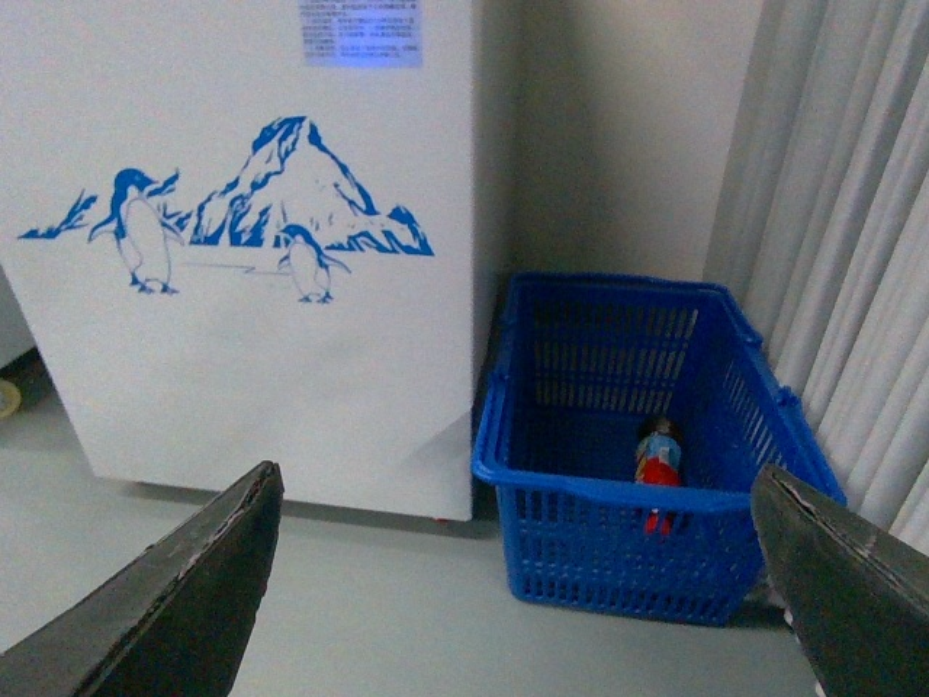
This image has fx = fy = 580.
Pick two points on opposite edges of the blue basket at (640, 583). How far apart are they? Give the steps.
True size ≈ 33.2 cm
Edge pixels: (476, 432), (829, 466)
Apparent size = √((829 − 476)² + (466 − 432)²) = 355 px
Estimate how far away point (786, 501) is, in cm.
9.1
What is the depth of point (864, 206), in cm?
52.4
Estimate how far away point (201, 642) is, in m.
0.077
